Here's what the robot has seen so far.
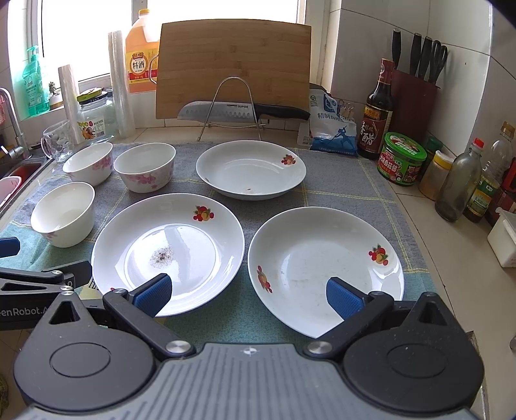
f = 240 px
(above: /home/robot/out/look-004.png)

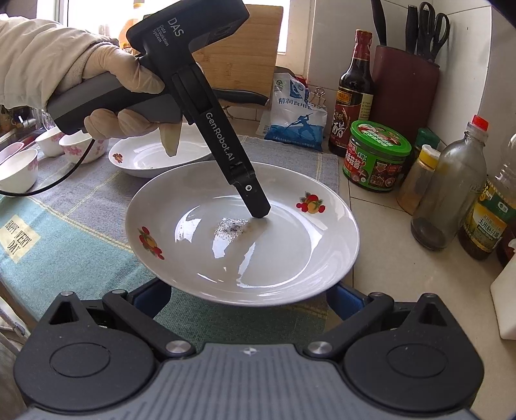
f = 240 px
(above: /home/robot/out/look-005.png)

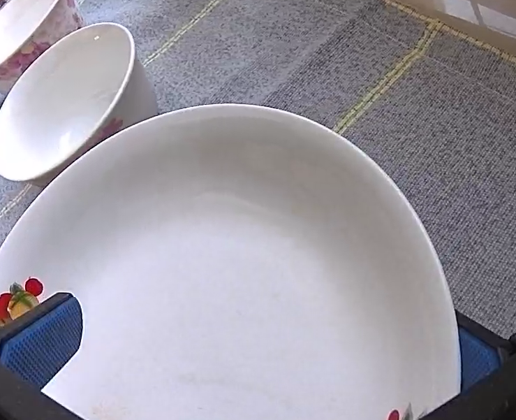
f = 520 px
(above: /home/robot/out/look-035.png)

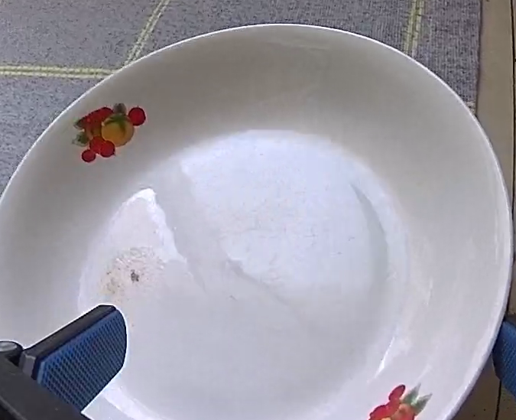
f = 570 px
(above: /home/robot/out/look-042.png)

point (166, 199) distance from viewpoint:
207mm.
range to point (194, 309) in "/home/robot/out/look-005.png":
179mm.
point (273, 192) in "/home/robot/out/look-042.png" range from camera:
195mm.
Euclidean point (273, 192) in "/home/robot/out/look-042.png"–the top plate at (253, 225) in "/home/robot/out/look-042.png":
13mm.
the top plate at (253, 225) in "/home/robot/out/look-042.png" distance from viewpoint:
193mm.
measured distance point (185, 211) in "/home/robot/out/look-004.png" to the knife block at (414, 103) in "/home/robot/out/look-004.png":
535mm.
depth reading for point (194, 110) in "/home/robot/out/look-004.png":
482mm.
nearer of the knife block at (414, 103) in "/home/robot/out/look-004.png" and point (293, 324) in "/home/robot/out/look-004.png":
Point (293, 324) in "/home/robot/out/look-004.png".
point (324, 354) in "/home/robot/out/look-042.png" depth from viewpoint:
164mm.
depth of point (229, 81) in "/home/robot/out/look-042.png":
206mm.
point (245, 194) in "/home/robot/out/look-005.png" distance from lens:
158mm.
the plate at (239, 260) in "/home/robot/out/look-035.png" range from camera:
167mm.
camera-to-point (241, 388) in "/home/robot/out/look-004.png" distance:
42mm.
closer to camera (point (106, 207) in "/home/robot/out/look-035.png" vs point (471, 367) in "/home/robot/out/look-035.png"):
Point (471, 367) in "/home/robot/out/look-035.png".
